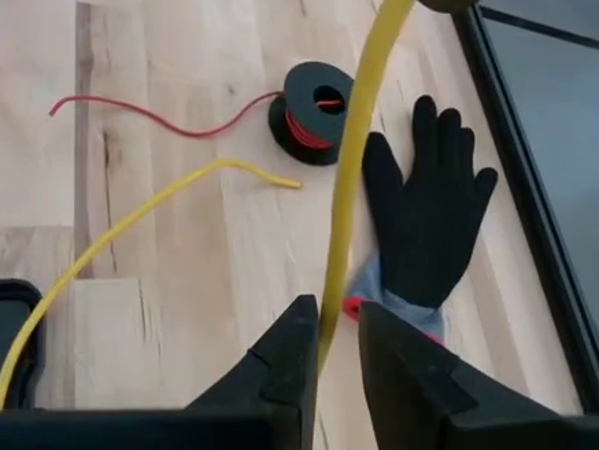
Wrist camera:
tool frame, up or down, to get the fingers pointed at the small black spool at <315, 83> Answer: It's up.
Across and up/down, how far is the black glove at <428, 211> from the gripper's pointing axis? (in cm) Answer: Move 8.7 cm right and 4.2 cm down.
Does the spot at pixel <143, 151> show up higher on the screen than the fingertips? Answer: Yes.
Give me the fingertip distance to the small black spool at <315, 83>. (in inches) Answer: 9.5 in from the fingertips.
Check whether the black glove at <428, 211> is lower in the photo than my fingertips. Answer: No.
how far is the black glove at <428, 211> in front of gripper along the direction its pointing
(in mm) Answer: It's 228 mm.
